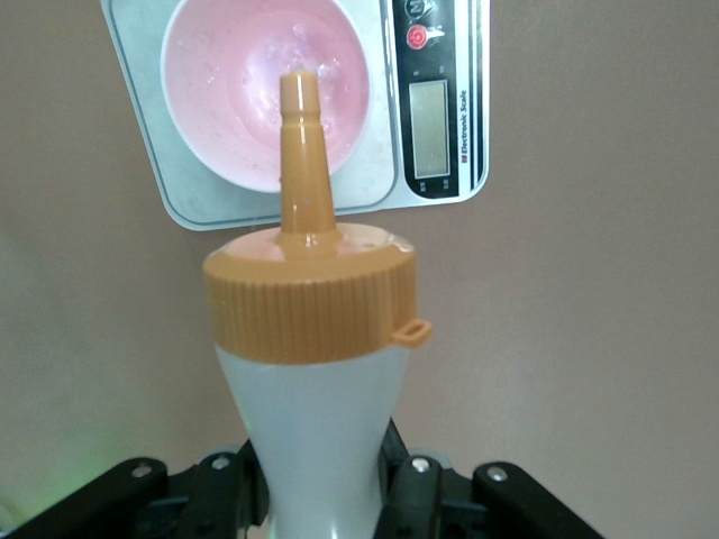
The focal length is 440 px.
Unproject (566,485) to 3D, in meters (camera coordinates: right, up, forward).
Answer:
(0.190, -0.200, 0.401)

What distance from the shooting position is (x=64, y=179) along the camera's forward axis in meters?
0.297

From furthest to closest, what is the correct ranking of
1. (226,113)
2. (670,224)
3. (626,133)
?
1. (670,224)
2. (626,133)
3. (226,113)

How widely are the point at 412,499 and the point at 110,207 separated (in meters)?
0.297

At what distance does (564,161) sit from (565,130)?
0.063 feet

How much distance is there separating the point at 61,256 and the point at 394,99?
10.60 inches

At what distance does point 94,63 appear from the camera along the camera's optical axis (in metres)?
0.266

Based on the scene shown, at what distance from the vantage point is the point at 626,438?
0.376 meters

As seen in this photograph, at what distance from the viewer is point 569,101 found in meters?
0.266

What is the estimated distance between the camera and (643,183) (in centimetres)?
28.5

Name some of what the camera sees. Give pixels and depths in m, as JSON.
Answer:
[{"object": "orange cap", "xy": [309, 307], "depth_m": 0.102}]

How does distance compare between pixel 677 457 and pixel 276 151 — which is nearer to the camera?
pixel 276 151

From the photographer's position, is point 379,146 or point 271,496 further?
point 379,146

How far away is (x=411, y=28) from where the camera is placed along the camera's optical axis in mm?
234

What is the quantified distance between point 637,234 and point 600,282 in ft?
0.136

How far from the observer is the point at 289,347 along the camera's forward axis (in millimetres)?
105

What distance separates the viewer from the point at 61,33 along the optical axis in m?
0.260

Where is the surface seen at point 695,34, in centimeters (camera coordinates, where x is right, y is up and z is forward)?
(19.3, 13.7, 24.9)
